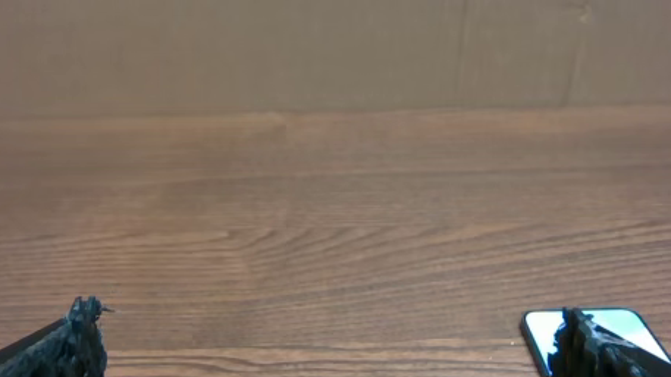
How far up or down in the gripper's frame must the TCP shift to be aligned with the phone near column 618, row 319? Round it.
down 15 centimetres
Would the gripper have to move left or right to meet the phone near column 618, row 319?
right
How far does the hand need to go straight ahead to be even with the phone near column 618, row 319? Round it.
approx. 16 centimetres
